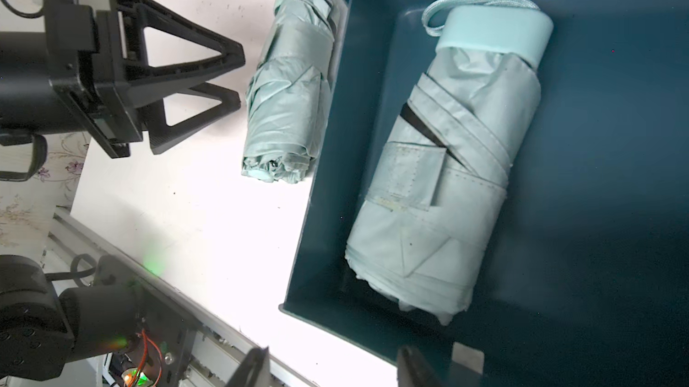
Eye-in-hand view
Hey, is the open bottom drawer at [621, 249] within 29 cm of your fingertips right now?
(A) No
(B) Yes
Answer: B
